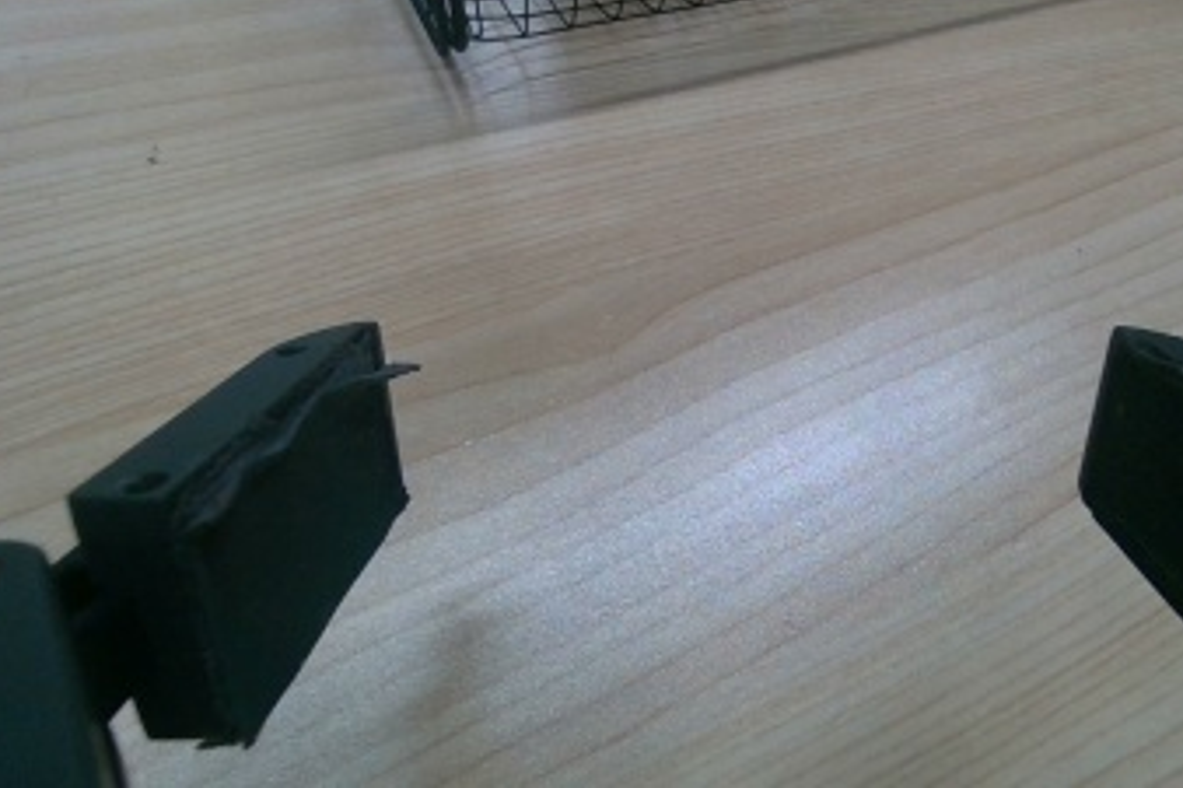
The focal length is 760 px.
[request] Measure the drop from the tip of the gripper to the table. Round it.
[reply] 4 centimeters
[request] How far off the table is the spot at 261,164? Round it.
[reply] 0 centimeters
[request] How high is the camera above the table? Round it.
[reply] 13 centimeters
